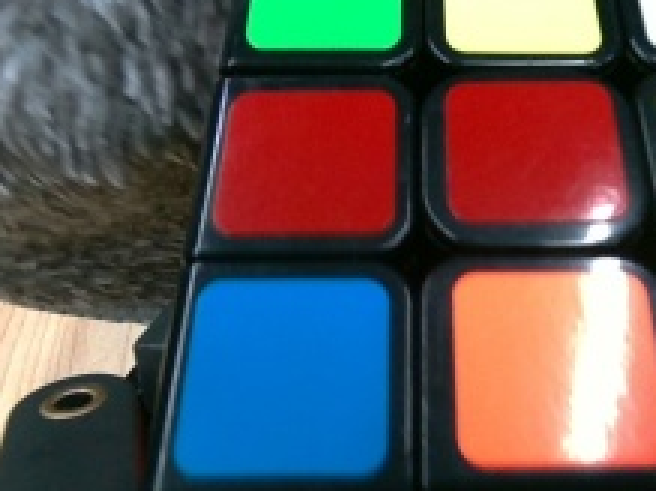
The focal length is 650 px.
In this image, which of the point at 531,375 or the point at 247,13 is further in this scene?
the point at 247,13

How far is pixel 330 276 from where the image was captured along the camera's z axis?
0.210 ft

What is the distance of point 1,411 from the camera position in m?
0.197

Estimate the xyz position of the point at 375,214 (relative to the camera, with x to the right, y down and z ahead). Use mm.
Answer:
(5, -3, 66)

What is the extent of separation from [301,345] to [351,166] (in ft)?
0.066

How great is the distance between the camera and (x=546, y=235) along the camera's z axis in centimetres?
6.2

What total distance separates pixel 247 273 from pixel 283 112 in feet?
0.063

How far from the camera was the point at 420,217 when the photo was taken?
0.067 meters

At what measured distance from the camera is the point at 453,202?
0.214ft

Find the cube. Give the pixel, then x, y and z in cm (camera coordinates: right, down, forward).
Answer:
[555,214], at (2.3, -0.3, 6.3)

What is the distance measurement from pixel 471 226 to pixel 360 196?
0.039ft

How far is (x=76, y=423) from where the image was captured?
75mm

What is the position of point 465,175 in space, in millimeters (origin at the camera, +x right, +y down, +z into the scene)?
(14, -7, 66)

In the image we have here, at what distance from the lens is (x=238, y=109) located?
0.244 ft

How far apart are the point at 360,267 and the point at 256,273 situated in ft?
0.034

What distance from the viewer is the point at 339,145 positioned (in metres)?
0.071
